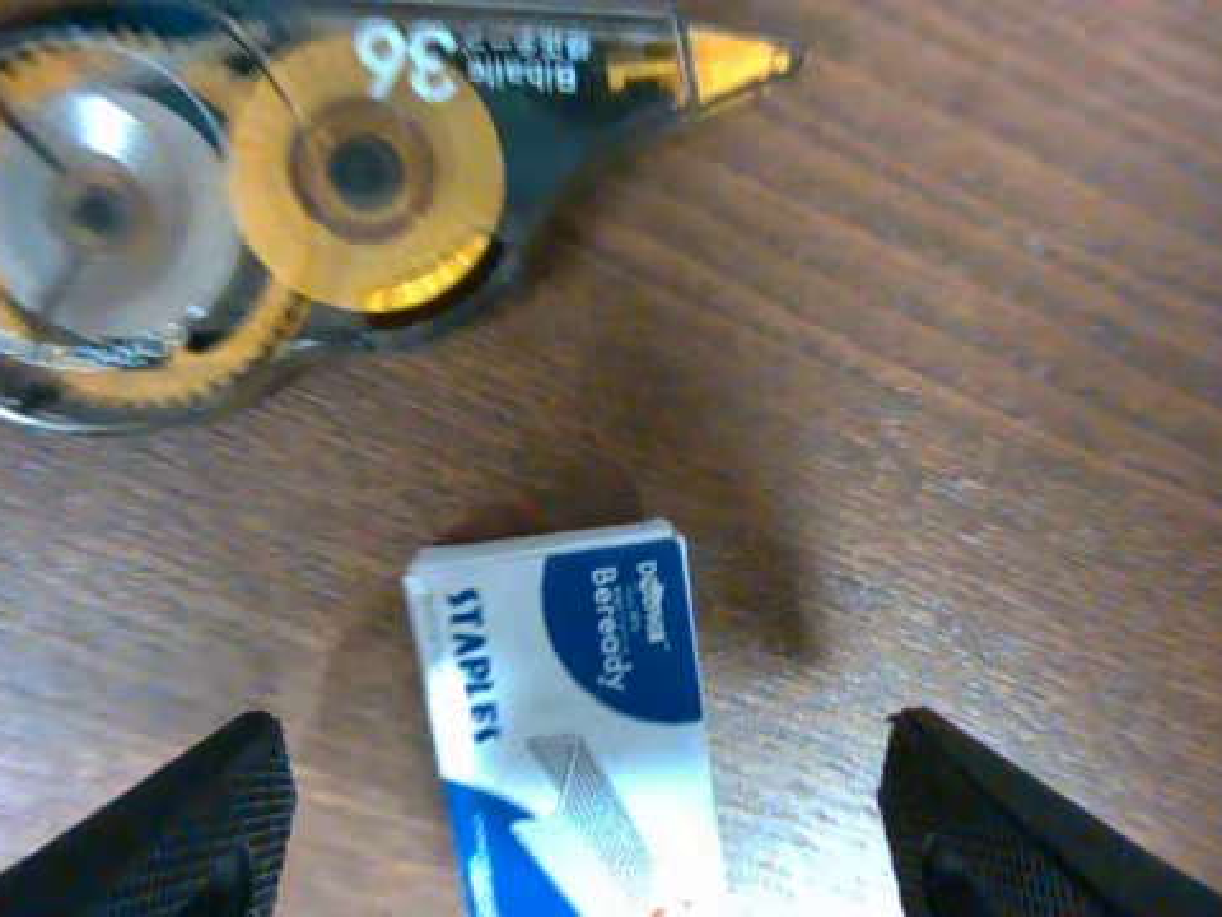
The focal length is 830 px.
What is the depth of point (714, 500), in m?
0.107
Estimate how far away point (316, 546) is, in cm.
10.2
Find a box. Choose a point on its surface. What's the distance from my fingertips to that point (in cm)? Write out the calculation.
Where the fingertips would meet: pixel (588, 754), depth ≈ 9.5 cm
Box: pixel (553, 615), depth ≈ 8.9 cm
Ahead = object depth − fingertip depth = 8.9 − 9.5 = -0.6 cm
Right of the fingertips ≈ -0.4 cm
Down from the fingertips ≈ -1.7 cm
Distance = √(ahead² + right² + down²) = √((-0.6)² + (-0.4)² + (-1.7)²) = 1.8 cm
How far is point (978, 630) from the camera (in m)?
0.111
